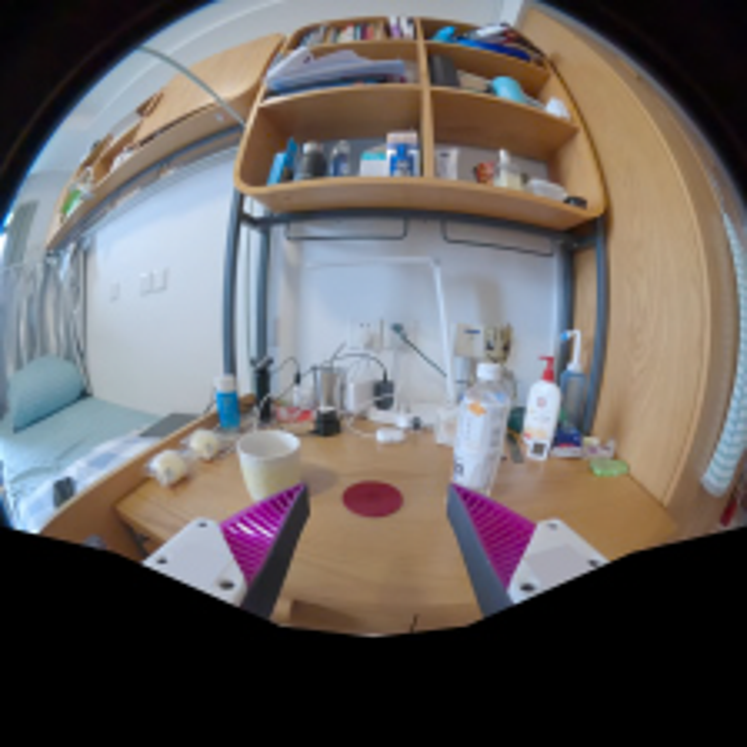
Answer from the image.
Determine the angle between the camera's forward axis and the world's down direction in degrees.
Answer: 77
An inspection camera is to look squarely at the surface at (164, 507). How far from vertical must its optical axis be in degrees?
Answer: 0
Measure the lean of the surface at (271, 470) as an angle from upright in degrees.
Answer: 8
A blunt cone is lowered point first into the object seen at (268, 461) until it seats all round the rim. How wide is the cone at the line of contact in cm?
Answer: 8.5
